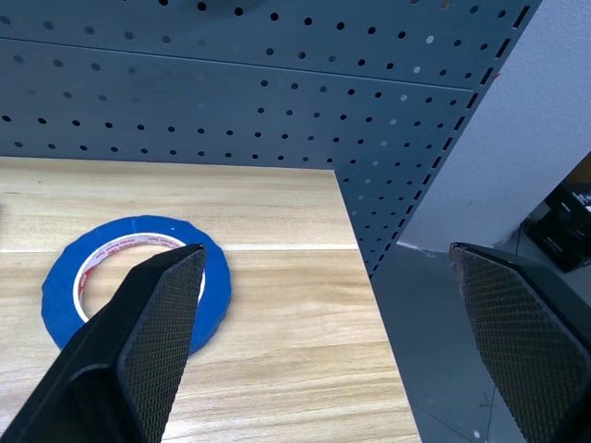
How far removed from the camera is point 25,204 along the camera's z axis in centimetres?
27.5

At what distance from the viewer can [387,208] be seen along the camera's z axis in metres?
0.439

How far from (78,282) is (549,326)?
24.8 centimetres

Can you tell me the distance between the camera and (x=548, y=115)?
0.732m

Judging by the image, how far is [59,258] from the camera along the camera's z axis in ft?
0.783

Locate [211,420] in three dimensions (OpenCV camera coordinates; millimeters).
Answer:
(-45, 111, 202)

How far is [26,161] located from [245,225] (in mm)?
191

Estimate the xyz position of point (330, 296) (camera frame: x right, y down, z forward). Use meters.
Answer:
(0.029, 0.056, 0.271)

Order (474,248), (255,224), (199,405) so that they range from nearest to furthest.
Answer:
(474,248), (199,405), (255,224)

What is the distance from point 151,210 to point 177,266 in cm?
23.2

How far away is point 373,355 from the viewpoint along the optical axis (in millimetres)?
245

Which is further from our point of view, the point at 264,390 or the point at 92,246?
the point at 92,246

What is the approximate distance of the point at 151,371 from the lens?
0.218 ft

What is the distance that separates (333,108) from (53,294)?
250 mm

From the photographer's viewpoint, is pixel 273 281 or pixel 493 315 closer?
pixel 493 315

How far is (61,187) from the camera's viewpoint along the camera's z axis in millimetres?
292

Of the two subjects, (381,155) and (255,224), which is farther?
(381,155)

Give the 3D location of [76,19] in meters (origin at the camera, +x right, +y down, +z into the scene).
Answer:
(-0.139, -0.130, 0.233)

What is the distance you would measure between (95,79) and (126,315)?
0.849 feet

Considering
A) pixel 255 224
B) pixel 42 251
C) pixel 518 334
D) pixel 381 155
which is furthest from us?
pixel 381 155

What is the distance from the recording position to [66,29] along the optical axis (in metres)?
0.236

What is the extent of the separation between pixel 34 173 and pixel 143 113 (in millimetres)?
104

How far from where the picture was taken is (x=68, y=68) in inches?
10.05
